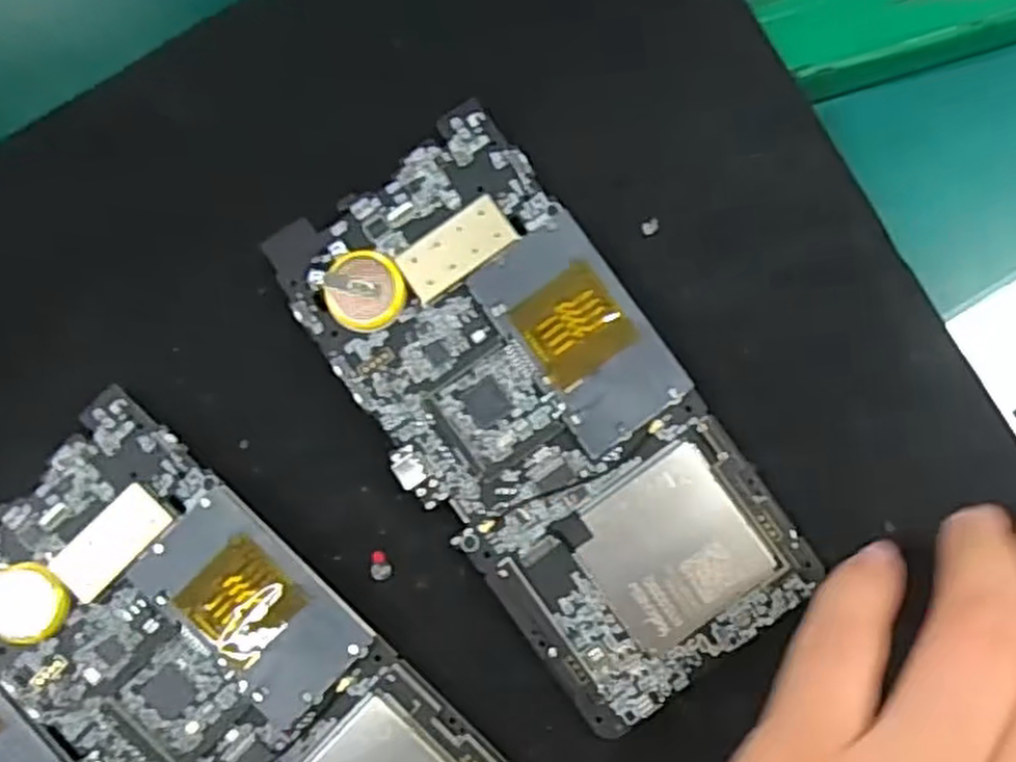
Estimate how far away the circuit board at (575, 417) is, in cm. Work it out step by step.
Endpoints: (353, 198), (695, 676)
Physical size ≈ 15.2 cm
Size in the image = √((695 − 353)² + (676 − 198)²) = 588 px
Focal length ≈ 820 px
Depth = focal length × physical size / size in the image = 820 × 15.2 / 588 = 21.2 cm
